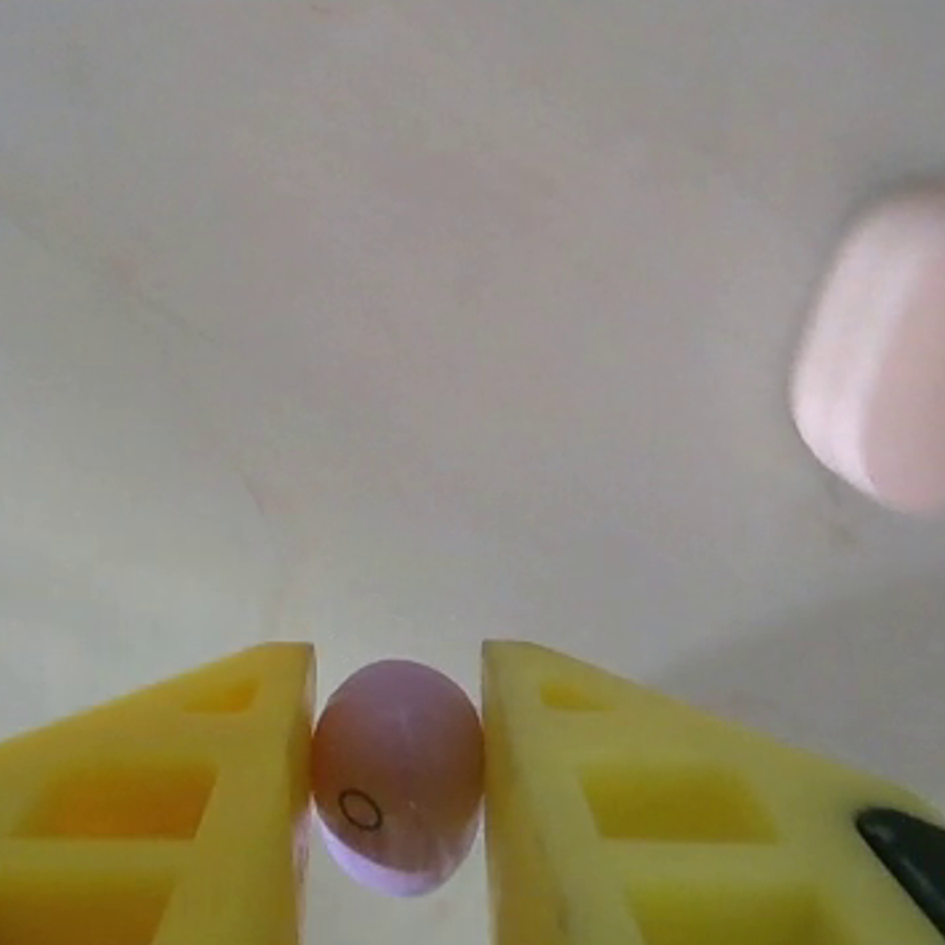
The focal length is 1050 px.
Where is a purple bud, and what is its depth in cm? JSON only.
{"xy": [397, 775], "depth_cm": 8.5}
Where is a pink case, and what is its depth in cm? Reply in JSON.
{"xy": [938, 350], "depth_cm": 18.0}
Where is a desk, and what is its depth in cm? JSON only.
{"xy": [73, 83], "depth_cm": 15.2}
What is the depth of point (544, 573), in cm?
20.1
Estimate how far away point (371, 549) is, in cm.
18.8
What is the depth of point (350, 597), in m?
0.190
